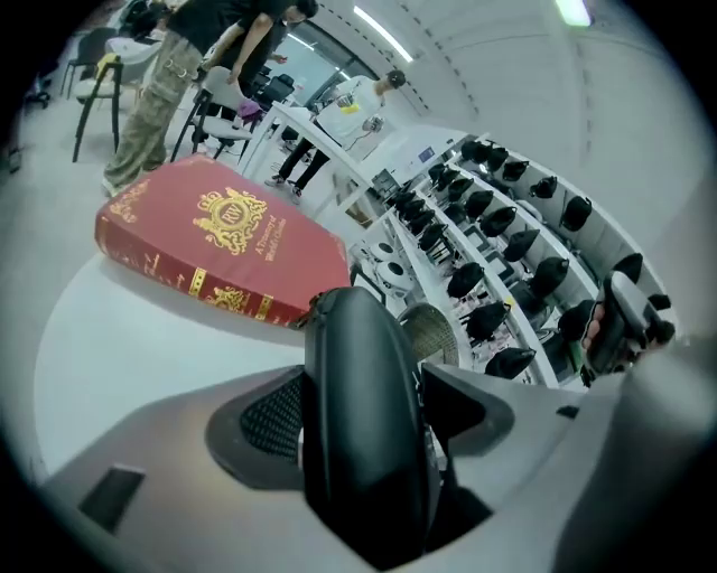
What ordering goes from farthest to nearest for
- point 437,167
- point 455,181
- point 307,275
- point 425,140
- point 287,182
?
point 425,140 → point 287,182 → point 437,167 → point 455,181 → point 307,275

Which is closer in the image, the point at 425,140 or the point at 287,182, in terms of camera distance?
the point at 287,182

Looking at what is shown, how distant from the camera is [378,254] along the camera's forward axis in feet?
5.86

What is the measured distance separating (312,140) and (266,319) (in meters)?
1.12

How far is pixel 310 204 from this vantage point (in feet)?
6.54

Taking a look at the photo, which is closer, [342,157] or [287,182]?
[342,157]

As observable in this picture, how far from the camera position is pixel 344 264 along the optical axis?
10.09 inches

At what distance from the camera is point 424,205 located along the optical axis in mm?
1413

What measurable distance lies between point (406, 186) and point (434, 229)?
4.27 metres

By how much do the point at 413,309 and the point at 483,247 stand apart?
37.69 inches

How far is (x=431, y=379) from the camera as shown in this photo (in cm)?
8.6

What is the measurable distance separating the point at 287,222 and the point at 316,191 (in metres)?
2.62

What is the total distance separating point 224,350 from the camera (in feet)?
0.38

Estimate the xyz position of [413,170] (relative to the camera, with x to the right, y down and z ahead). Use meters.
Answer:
(1.440, -3.256, 4.191)

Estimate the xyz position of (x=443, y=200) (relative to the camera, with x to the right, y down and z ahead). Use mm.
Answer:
(737, -776, 1390)

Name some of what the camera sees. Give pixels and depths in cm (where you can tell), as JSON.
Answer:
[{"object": "book", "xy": [224, 242], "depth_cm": 12.7}, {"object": "black glasses case", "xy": [364, 392]}]

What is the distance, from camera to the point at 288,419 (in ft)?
0.25

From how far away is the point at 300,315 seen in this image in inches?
6.27
